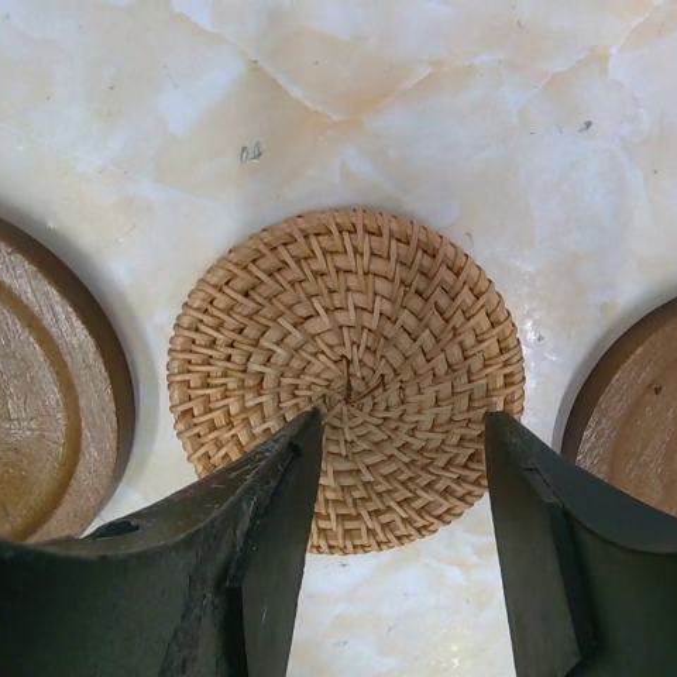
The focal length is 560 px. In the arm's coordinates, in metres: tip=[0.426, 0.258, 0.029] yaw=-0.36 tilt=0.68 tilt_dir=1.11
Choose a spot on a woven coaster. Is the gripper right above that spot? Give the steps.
Woven coaster: at (353, 313)
Spot straight below the gripper: (403, 416)
Gap right in the picture ~ -0.013 m
Gap up in the picture ~ 0.028 m
Picture right, in the arm's axes = (cos(yaw), sin(yaw)) = (cos(-0.36), sin(-0.36)) = (0.936, -0.352)
Picture up, in the arm's axes = (-sin(yaw), cos(yaw)) = (0.352, 0.936)
Move = gap right * picture right + gap up * picture up = -0.013 * (0.936, -0.352) + 0.028 * (0.352, 0.936) = (-0.002, 0.031) m
New position = tip + move = (0.426, 0.258) + (-0.002, 0.031) = (0.424, 0.289) m
Distance to move = sqrt((-0.002)**2 + 0.031**2) = 0.031 m
Lined up (within 0.02 m)? 0.031 >= 0.02, so no
